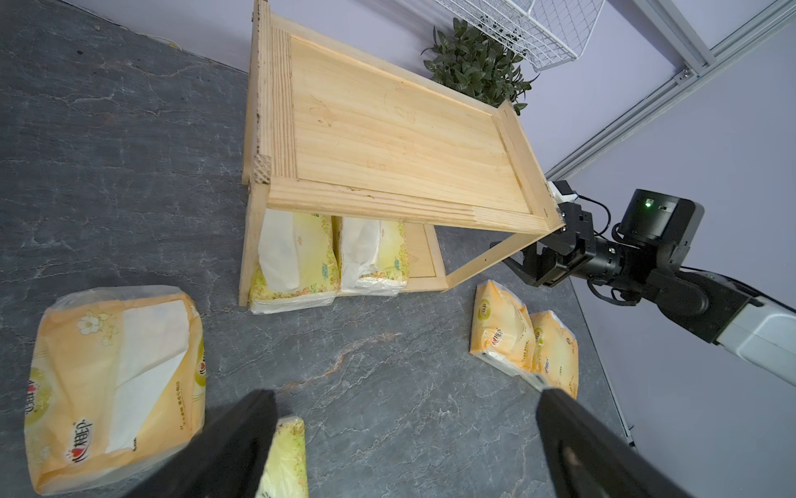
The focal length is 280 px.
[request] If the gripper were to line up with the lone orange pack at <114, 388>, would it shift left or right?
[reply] Left
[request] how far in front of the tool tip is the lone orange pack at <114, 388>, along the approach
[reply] 94 mm
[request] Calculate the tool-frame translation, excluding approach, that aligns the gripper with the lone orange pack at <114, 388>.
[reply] Left by 238 mm and down by 116 mm
